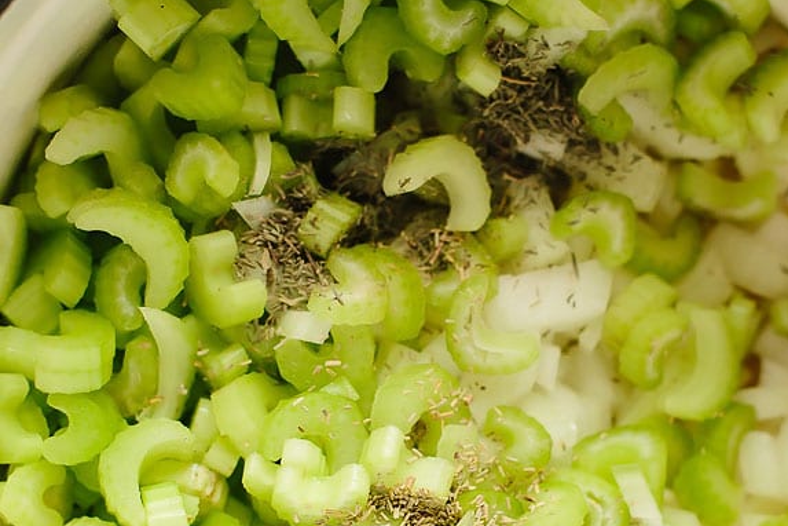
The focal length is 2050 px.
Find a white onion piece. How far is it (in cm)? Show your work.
Position in the image: (552, 298)
Edges: (487, 311), (612, 285)
Apparent size = √((612 - 487)² + (311 - 285)²) = 128 px
True size ≈ 3.2 cm
Distance from the camera = focal length × true size / apparent size = 2050 × 3.2 / 128 = 51.2 cm
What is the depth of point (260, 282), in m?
0.48
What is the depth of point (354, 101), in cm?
48.2
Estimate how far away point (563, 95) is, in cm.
50.1
